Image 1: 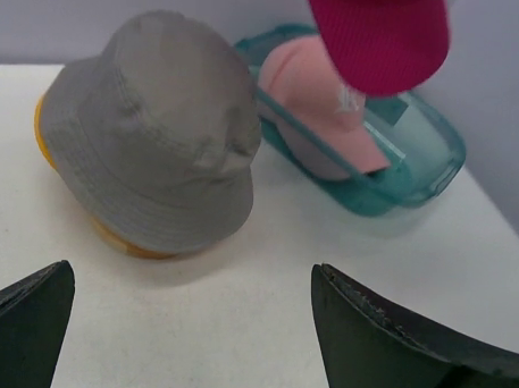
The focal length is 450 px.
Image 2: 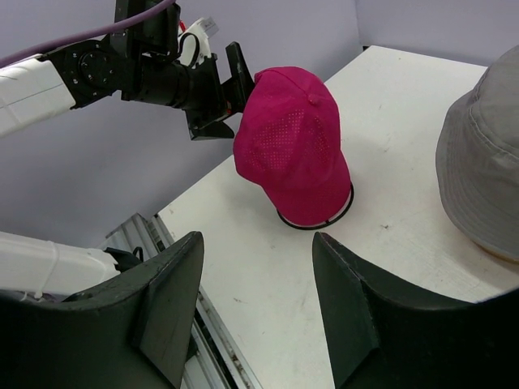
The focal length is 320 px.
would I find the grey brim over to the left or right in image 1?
left
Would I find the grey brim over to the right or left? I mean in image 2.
right
